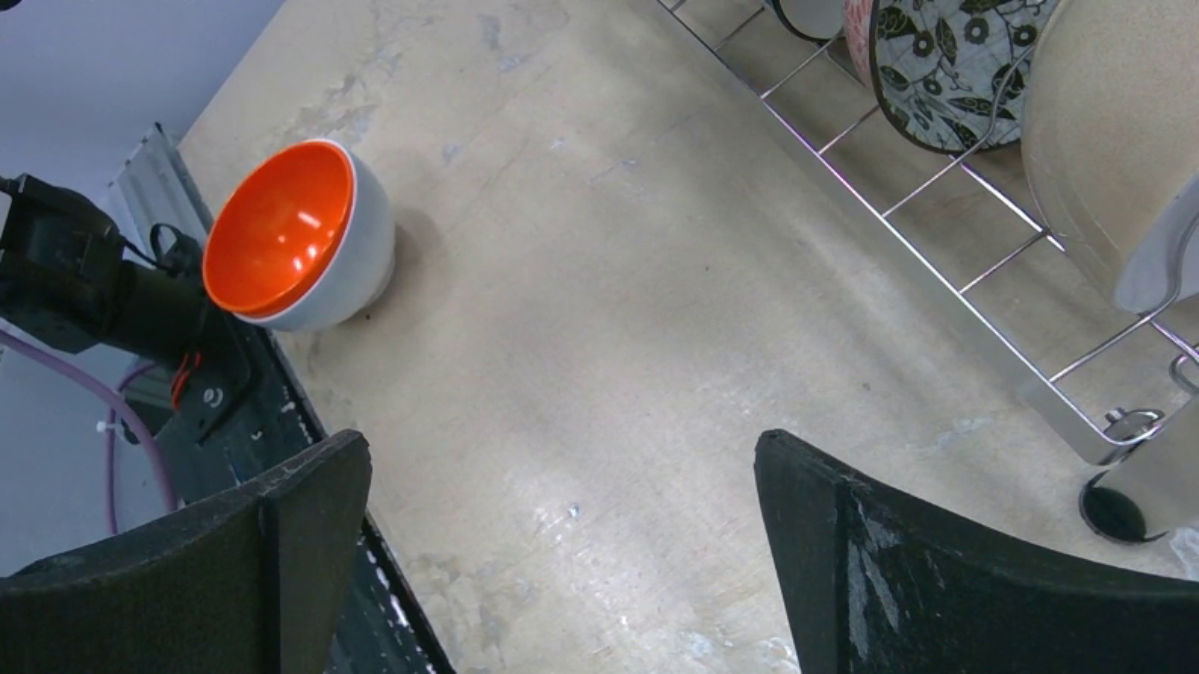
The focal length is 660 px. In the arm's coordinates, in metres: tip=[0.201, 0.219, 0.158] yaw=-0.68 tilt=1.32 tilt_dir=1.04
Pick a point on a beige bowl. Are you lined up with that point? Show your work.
Beige bowl: pixel (1111, 109)
Going straight down, the gripper lands at: (748, 529)
Gap right in the image: about 0.120 m
Gap up in the image: about 0.063 m
Image right, in the arm's axes = (cos(yaw), sin(yaw)) = (cos(-0.68), sin(-0.68)) = (0.778, -0.629)
Image up, in the arm's axes = (-sin(yaw), cos(yaw)) = (0.629, 0.778)
Move = gap right * image right + gap up * image up = 0.120 * (0.778, -0.629) + 0.063 * (0.629, 0.778) = (0.133, -0.026) m
New position = tip + move = (0.201, 0.219) + (0.133, -0.026) = (0.334, 0.193) m
Distance to move = sqrt(0.133^2 + (-0.026)^2) = 0.136 m
Lined up (within 0.02 m)? 0.136 >= 0.02, so no
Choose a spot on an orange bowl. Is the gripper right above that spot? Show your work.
Orange bowl: pixel (286, 211)
Going straight down, the gripper lands at: (748, 529)
Gap right in the image: about -0.256 m
Gap up in the image: about 0.208 m
Image right, in the arm's axes = (cos(yaw), sin(yaw)) = (cos(-0.68), sin(-0.68)) = (0.778, -0.629)
Image up, in the arm's axes = (-sin(yaw), cos(yaw)) = (0.629, 0.778)
Move = gap right * image right + gap up * image up = -0.256 * (0.778, -0.629) + 0.208 * (0.629, 0.778) = (-0.068, 0.323) m
New position = tip + move = (0.201, 0.219) + (-0.068, 0.323) = (0.133, 0.542) m
Distance to move = sqrt((-0.068)^2 + 0.323^2) = 0.330 m
Lined up (within 0.02 m)? 0.330 >= 0.02, so no
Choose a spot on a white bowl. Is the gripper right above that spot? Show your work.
White bowl: pixel (350, 287)
Going straight down, the gripper lands at: (748, 529)
Gap right in the image: about -0.194 m
Gap up in the image: about 0.140 m
Image right, in the arm's axes = (cos(yaw), sin(yaw)) = (cos(-0.68), sin(-0.68)) = (0.778, -0.629)
Image up, in the arm's axes = (-sin(yaw), cos(yaw)) = (0.629, 0.778)
Move = gap right * image right + gap up * image up = -0.194 * (0.778, -0.629) + 0.140 * (0.629, 0.778) = (-0.063, 0.231) m
New position = tip + move = (0.201, 0.219) + (-0.063, 0.231) = (0.138, 0.450) m
Distance to move = sqrt((-0.063)^2 + 0.231^2) = 0.239 m
Lined up (within 0.02 m)? 0.239 >= 0.02, so no
